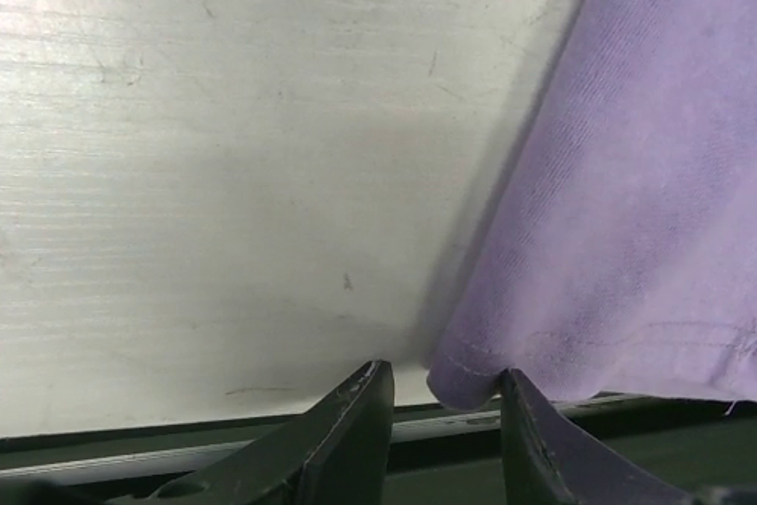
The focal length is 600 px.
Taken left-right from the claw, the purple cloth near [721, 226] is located 6.8 cm to the right.
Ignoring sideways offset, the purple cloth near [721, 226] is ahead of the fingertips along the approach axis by 2.8 cm.
